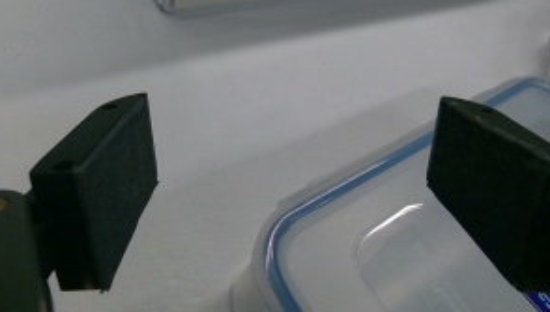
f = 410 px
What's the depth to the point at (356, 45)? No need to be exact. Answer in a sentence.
Measured from the camera, the point at (356, 45) is 11 inches away.
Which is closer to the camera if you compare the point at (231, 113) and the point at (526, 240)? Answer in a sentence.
Of the point at (231, 113) and the point at (526, 240), the lower depth value goes to the point at (526, 240).
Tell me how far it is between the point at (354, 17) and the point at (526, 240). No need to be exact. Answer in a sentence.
The distance separating the point at (354, 17) and the point at (526, 240) is roughly 10 inches.
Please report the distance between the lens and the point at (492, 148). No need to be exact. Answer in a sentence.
The camera is separated from the point at (492, 148) by 3 inches.
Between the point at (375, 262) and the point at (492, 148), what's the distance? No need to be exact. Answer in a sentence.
The straight-line distance between the point at (375, 262) and the point at (492, 148) is 5 inches.
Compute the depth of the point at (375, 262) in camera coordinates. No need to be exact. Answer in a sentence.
The point at (375, 262) is at a depth of 8 inches.
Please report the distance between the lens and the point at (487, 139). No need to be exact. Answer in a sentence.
The distance from the camera to the point at (487, 139) is 3 inches.
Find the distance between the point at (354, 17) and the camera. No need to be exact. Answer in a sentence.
The estimated depth of the point at (354, 17) from the camera is 12 inches.
